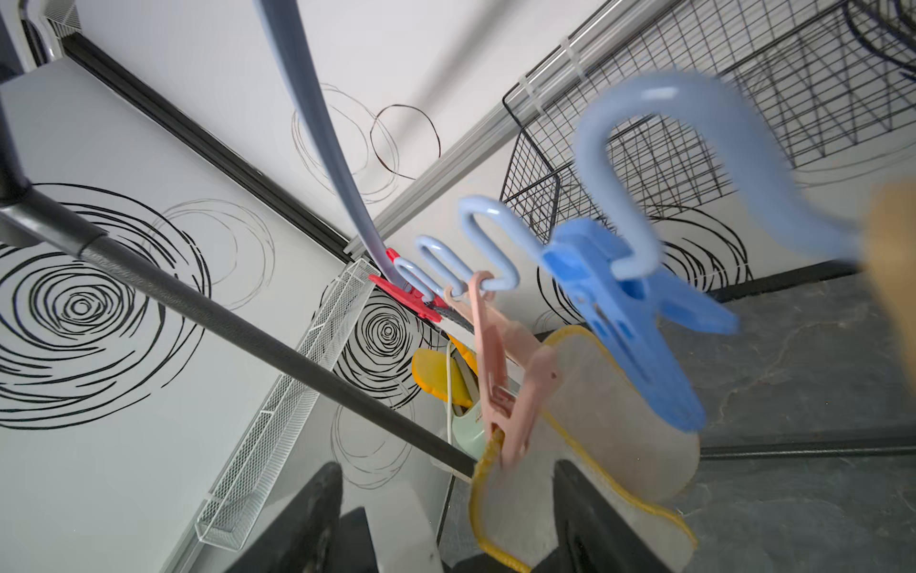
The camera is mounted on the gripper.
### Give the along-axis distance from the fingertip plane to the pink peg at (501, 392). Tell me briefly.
Roughly 1.7 in.

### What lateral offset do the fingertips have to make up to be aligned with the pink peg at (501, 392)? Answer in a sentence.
It comes to 0.9 in to the right.

